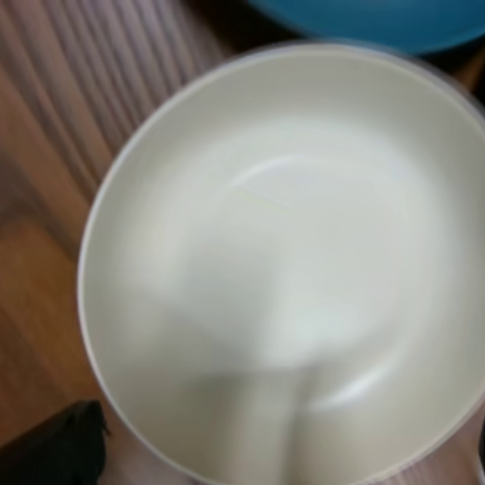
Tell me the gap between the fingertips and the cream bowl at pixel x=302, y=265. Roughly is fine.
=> Approx. 6 in
